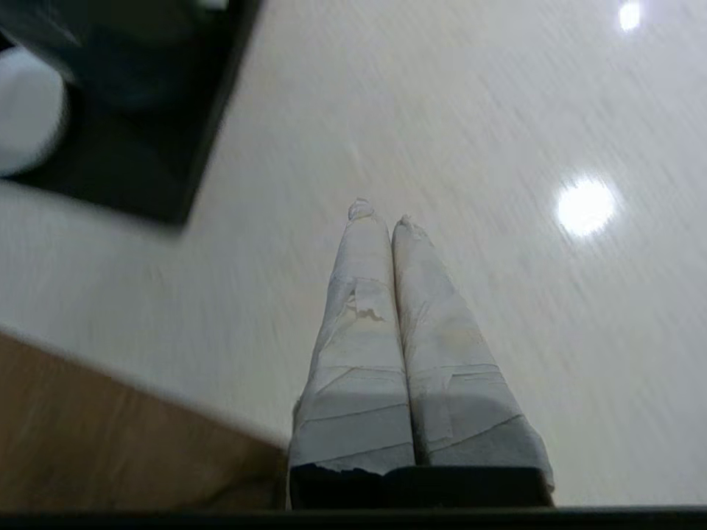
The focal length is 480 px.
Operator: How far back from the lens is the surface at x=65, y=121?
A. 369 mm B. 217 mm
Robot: A
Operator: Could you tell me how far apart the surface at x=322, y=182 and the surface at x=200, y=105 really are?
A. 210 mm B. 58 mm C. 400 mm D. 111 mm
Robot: D
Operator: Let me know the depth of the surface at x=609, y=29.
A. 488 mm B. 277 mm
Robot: B
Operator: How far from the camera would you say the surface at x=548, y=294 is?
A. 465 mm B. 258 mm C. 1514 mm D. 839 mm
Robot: B
